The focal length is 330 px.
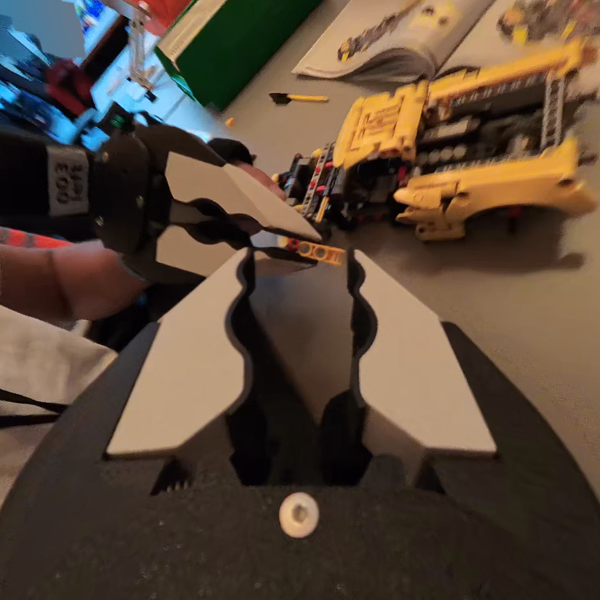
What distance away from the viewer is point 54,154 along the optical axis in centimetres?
18.5

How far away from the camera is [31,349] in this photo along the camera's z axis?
290 millimetres

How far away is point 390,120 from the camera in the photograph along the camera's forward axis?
8.60 inches

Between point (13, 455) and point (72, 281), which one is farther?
point (72, 281)

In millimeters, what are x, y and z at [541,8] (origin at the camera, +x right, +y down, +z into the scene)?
(189, -228, 245)

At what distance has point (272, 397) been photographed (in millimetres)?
240

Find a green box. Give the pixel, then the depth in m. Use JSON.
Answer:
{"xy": [249, 21], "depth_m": 0.494}

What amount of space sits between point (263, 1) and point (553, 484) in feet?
2.158

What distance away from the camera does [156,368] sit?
80 millimetres

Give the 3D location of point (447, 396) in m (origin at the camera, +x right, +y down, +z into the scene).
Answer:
(0.032, 0.021, 0.072)

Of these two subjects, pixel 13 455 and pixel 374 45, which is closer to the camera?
pixel 13 455

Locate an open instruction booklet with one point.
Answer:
(401, 21)

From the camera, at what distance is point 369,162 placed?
25.1cm

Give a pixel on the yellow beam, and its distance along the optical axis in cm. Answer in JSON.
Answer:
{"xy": [327, 254], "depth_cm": 16.3}

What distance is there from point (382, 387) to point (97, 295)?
16.88 inches

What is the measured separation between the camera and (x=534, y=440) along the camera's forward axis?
64mm

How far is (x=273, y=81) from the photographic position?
19.81 inches

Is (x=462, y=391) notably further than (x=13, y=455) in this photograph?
No

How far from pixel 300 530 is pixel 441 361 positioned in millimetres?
48

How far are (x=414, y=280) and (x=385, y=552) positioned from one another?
0.207 meters
